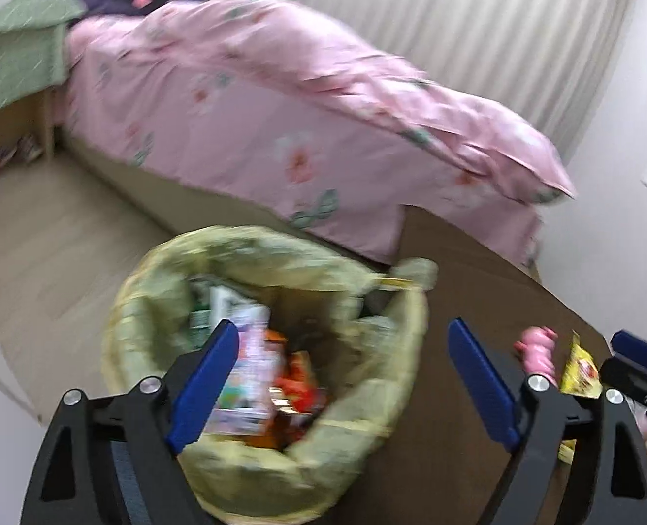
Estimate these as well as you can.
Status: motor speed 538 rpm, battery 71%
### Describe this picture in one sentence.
A gripper with blue pads is held over a bedroom scene with a yellow-lined bin holding wrappers, a brown surface with a few small items, and a bed with pink floral bedding.

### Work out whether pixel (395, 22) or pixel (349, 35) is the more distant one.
pixel (395, 22)

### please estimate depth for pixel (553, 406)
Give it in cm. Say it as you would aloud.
six centimetres

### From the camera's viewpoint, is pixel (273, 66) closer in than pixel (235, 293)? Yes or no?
no

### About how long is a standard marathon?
About 42 kilometres

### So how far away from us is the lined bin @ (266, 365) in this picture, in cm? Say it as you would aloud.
twenty-three centimetres

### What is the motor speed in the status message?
538 rpm

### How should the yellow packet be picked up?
Pinch it gently by an edge.

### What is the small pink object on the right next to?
It is next to a yellow packet on the brown surface.

